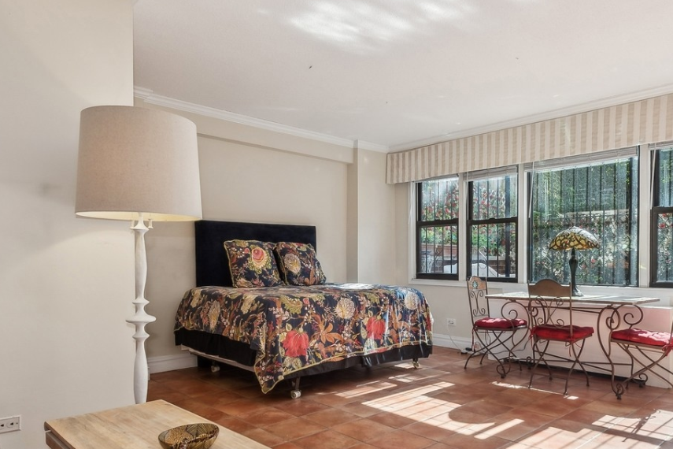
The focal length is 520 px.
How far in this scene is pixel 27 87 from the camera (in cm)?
258

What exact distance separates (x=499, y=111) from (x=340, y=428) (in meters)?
3.46

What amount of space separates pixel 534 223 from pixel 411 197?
1.72 m

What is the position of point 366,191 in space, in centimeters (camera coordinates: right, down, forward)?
(39, -39, 658)

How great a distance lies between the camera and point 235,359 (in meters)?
4.15

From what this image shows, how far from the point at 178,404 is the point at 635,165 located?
4.50m

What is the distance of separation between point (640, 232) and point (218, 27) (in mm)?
3942

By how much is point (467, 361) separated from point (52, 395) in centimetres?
359

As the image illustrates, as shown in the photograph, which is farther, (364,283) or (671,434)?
(364,283)

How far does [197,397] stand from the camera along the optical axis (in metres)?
4.00

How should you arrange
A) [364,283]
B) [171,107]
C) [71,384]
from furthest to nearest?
[364,283]
[171,107]
[71,384]

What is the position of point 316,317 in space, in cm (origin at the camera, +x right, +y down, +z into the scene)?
(-16, 75, 412)

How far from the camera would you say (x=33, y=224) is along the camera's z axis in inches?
99.9

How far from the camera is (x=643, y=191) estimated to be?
15.3 feet

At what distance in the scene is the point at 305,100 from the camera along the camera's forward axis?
16.1ft

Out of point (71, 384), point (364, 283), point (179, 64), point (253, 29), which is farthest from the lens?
point (364, 283)

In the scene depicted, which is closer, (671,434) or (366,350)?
(671,434)

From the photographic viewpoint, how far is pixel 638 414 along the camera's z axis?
3423 millimetres

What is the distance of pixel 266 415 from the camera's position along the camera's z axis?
3.52 meters

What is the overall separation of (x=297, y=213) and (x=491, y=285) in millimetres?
2356

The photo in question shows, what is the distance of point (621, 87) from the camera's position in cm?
436

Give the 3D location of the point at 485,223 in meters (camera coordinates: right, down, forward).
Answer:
(1.74, 0.00, 6.03)
